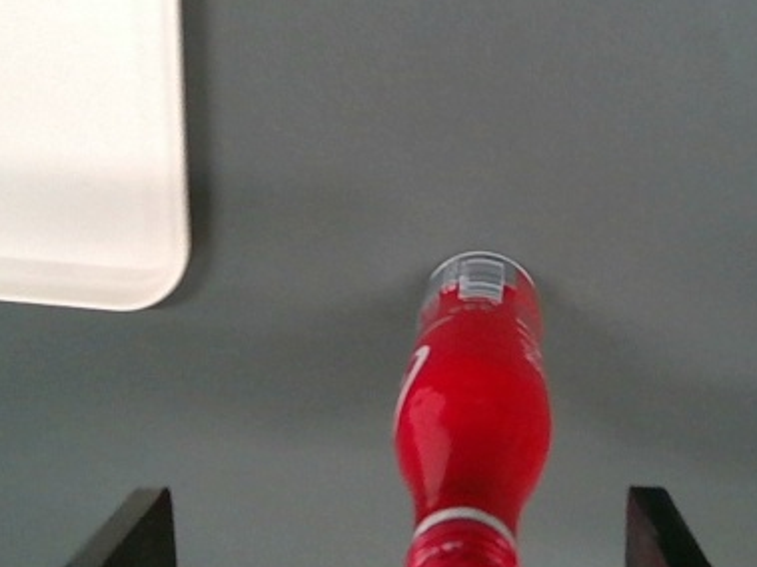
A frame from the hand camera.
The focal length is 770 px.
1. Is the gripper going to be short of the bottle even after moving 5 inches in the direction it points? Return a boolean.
false
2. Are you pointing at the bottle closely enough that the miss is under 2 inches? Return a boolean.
true
